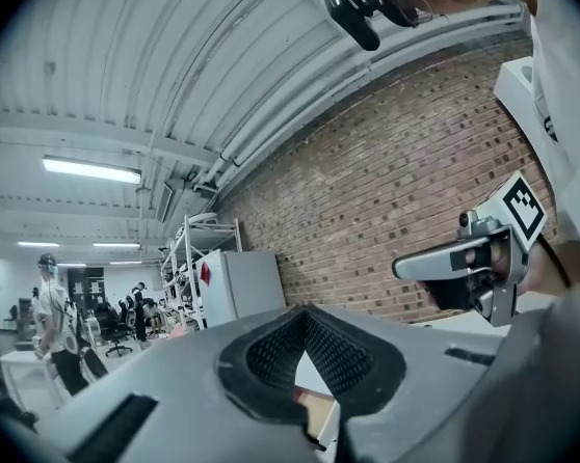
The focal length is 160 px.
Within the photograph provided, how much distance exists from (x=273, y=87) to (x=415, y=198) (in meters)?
1.60

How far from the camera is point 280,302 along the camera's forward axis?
4.292ft

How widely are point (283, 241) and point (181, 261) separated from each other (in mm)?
2819

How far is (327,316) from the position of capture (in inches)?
3.63

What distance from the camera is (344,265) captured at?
1.09 meters

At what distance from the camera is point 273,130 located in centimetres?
131.4

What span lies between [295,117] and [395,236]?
4.168 ft

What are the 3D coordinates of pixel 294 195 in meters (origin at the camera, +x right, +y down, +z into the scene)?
(0.041, -0.329, 1.411)

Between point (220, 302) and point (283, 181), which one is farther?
point (283, 181)

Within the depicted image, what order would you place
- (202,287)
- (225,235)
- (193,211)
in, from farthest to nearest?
(193,211)
(225,235)
(202,287)

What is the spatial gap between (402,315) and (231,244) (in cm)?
204.5

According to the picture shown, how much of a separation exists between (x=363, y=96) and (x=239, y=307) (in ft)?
6.29

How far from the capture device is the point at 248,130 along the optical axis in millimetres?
1250

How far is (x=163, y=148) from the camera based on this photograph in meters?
1.34

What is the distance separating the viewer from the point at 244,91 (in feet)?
3.96

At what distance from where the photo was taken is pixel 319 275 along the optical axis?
4.012ft

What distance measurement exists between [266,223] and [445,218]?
1510mm

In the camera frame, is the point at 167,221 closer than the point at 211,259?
No

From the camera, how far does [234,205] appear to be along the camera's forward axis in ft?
6.91

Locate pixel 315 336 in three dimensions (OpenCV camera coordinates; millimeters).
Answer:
(15, 67, 88)

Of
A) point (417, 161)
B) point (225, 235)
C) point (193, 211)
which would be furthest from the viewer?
point (193, 211)

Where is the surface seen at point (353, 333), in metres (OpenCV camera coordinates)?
(0.030, 0.050, 0.064)
